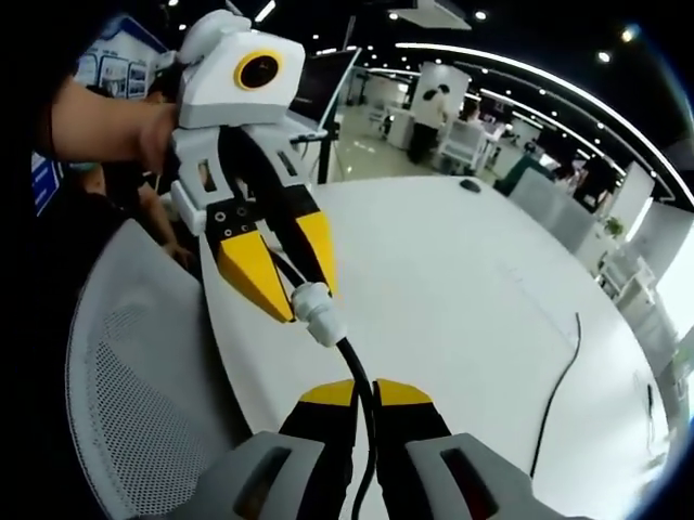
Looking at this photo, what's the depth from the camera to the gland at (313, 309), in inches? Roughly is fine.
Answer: Roughly 4 inches from the viewpoint.
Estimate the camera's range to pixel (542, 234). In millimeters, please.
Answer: Around 736 millimeters.
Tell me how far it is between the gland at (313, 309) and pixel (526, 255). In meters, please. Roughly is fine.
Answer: Best guess: 0.71 meters.
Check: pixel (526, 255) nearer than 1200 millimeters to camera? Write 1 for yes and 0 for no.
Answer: 1
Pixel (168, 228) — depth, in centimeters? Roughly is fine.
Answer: Somewhere near 60 centimeters.
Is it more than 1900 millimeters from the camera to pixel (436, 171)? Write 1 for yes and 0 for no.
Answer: 1
